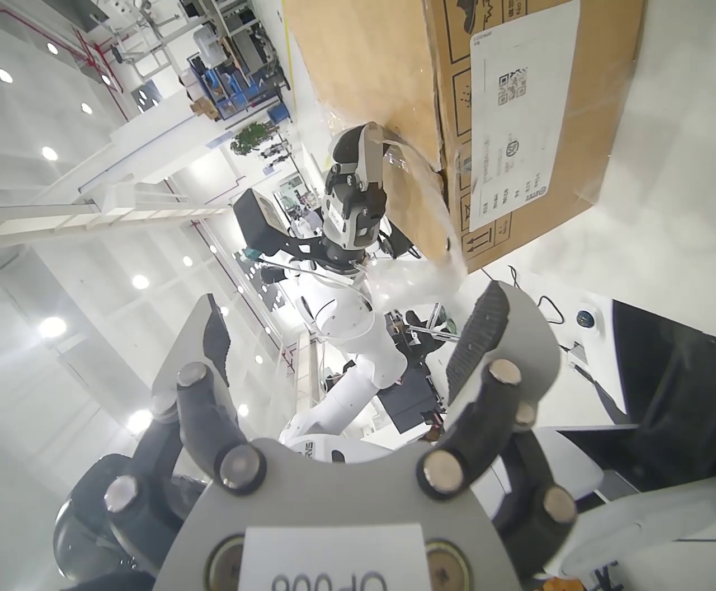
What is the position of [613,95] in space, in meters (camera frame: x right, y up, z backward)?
(0.189, 0.134, -0.168)

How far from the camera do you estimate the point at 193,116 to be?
17.313 ft

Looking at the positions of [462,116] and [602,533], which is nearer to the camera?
[462,116]

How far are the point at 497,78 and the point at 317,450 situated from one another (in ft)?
1.734

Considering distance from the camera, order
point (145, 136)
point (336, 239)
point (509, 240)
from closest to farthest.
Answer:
point (509, 240) < point (336, 239) < point (145, 136)

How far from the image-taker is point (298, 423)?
65.2 cm

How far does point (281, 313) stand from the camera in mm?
8290

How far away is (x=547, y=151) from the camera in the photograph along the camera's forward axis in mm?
183

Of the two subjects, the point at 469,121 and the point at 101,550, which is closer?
the point at 469,121

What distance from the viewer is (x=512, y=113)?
155mm

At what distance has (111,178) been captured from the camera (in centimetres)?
510.1

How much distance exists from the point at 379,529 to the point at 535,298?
165.9 centimetres

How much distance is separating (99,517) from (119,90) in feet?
27.590

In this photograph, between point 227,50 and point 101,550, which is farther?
point 227,50

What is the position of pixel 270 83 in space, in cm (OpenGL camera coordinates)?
(-141.9, 366.7, -471.8)

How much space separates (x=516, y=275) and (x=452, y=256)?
146.6 centimetres

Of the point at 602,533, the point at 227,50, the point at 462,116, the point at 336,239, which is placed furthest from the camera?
the point at 227,50

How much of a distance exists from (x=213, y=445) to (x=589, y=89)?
27.1 centimetres

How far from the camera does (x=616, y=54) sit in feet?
0.479

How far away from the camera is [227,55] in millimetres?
4421

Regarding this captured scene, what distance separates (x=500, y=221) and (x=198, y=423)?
9.40 inches

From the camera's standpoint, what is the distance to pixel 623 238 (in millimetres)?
236

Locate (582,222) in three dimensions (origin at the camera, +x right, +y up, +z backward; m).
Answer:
(0.250, 0.067, -0.271)
